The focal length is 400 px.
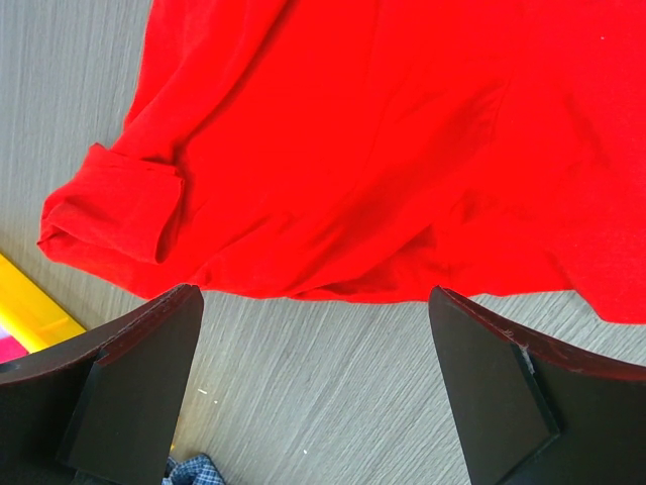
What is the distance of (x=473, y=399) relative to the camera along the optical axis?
10.6 cm

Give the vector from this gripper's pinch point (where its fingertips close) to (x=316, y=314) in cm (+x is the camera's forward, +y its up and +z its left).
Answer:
(16.7, -3.7, 0.3)

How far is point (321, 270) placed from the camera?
28.0 centimetres

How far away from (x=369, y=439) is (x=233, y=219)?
0.209 m

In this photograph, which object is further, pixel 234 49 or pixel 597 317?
pixel 234 49

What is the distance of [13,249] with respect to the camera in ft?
1.588

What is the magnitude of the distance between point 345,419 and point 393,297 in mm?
125

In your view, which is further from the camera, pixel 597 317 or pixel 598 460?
pixel 597 317

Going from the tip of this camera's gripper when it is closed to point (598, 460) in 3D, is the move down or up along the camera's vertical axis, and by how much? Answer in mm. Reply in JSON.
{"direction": "down", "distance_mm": 17}

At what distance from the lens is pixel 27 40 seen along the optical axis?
38.3cm

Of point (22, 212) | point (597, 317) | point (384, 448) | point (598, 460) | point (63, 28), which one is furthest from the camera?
point (22, 212)

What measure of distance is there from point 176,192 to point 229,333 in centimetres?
13.6

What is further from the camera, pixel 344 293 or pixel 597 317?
pixel 344 293

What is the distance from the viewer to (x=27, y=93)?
402 millimetres

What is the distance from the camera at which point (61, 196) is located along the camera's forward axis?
1.131 feet

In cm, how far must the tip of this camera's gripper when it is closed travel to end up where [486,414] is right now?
7.1

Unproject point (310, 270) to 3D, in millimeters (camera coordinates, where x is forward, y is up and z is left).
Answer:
(282, -18, 10)

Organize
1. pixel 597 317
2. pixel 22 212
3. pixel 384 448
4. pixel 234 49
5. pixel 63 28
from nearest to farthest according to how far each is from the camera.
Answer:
pixel 597 317 < pixel 234 49 < pixel 384 448 < pixel 63 28 < pixel 22 212

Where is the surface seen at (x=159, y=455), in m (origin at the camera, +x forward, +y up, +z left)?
(0.110, -0.059, 0.046)

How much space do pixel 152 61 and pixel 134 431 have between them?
29.0 cm

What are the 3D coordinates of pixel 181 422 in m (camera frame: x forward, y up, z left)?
(0.425, -0.192, 0.154)

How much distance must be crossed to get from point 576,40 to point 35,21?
0.450m

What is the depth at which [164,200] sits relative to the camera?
0.309 metres

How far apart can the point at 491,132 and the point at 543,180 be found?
40 millimetres

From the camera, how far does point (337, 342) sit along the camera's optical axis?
31.4 cm

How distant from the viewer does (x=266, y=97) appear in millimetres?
277

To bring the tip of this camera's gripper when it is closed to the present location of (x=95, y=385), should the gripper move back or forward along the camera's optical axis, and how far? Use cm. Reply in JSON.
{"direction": "back", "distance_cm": 7.1}
